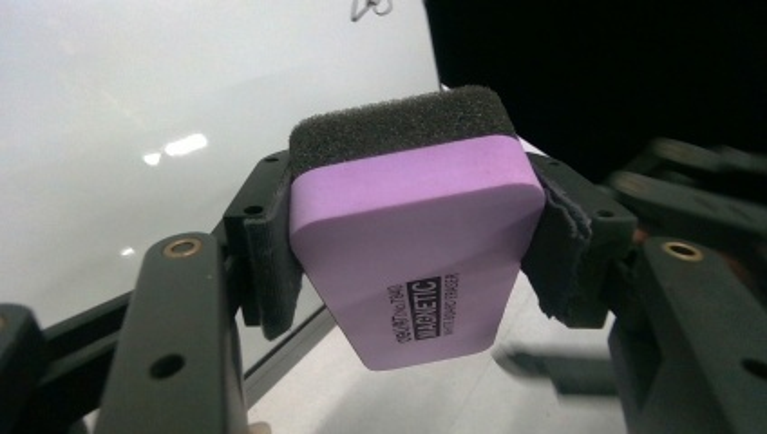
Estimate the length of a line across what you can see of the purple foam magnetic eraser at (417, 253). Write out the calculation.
Actual size ≈ 4.9 cm
Edge pixels: (308, 274), (530, 233)
Apparent size = √((530 − 308)² + (274 − 233)²) = 226 px
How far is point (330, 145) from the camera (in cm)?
8.1
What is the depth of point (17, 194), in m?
0.115
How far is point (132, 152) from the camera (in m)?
0.137
